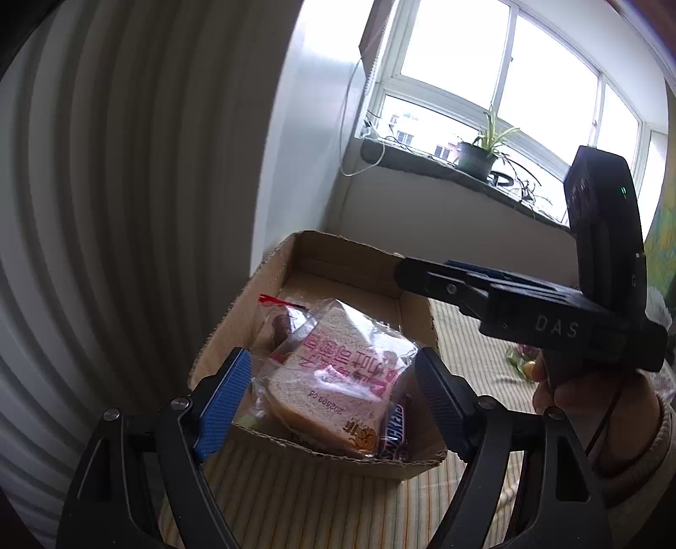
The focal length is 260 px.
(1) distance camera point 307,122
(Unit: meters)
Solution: About 0.259 m.
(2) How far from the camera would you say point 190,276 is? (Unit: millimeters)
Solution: About 231 mm.
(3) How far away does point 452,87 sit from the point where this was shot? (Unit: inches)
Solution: About 44.8 in.
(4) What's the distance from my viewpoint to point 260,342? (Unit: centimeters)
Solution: About 23.3 cm.
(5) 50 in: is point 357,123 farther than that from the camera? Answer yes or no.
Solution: No.
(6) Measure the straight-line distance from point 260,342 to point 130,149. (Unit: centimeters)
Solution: About 22.2 cm.
